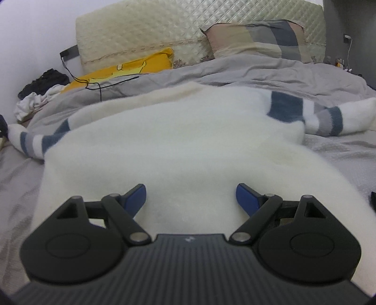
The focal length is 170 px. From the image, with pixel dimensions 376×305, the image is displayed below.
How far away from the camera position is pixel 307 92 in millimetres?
451

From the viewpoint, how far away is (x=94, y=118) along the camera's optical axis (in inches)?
14.38

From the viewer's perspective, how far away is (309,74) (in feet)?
1.877

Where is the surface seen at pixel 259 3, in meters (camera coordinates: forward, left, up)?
(0.745, -0.421, 0.885)

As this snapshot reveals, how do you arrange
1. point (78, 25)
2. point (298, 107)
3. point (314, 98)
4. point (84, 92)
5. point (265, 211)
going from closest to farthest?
1. point (265, 211)
2. point (298, 107)
3. point (314, 98)
4. point (84, 92)
5. point (78, 25)

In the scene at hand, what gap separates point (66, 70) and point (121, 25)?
546 mm

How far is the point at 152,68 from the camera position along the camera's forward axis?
27.77 inches

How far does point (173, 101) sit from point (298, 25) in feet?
3.483

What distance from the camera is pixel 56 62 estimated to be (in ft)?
2.951

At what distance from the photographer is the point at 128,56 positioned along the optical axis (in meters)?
0.897

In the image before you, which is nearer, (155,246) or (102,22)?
(155,246)

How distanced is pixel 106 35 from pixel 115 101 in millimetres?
773

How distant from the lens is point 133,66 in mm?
779

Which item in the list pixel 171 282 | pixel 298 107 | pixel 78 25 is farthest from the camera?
pixel 78 25

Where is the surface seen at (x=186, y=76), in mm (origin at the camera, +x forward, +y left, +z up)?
(580, 19, 248)

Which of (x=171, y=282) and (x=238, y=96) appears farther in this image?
(x=238, y=96)

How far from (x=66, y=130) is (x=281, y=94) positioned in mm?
550

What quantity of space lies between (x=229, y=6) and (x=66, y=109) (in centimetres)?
102.4

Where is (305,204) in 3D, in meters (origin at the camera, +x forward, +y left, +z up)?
(0.072, -0.058, -0.030)

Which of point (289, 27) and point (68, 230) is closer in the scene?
point (68, 230)

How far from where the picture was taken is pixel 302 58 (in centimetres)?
81.2

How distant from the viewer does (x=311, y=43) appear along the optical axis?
86.0cm

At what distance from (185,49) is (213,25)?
22.7 cm
